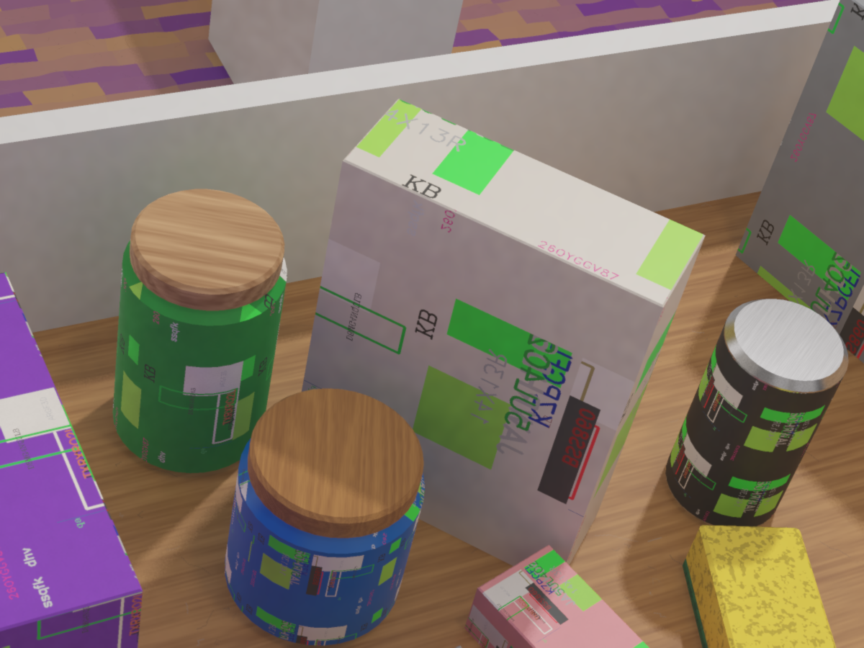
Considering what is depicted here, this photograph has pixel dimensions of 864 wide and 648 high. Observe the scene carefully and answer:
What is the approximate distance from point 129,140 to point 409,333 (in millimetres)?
186

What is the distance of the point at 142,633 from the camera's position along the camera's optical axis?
0.83m

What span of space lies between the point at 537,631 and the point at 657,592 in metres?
0.10

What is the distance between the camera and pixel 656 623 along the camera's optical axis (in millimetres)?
892

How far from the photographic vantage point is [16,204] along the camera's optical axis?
885 mm

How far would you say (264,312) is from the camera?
836 mm

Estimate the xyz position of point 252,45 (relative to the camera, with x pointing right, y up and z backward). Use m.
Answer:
(-0.231, 0.358, -2.200)

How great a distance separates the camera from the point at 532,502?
86.4 centimetres

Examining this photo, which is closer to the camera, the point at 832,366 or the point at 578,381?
the point at 578,381

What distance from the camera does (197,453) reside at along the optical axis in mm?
890

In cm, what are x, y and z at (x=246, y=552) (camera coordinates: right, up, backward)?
(-8.8, -10.9, -81.6)

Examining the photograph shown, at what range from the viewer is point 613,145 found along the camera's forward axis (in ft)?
3.48

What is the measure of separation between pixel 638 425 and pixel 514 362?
20.0 centimetres

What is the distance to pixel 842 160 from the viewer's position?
39.81 inches

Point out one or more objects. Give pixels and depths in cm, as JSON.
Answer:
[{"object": "can", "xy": [755, 412], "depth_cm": 87.6}]

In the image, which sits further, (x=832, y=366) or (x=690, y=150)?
(x=690, y=150)

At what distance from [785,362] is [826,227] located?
19.9 cm

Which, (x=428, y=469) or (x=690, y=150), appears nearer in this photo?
(x=428, y=469)
